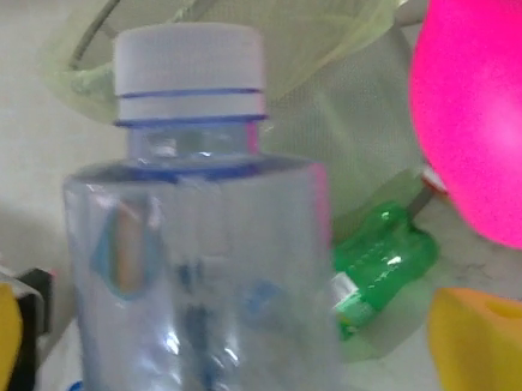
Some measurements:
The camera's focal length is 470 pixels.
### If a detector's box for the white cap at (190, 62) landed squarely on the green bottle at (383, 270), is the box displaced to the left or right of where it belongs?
right

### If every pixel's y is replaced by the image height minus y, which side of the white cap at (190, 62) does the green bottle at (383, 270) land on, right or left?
right

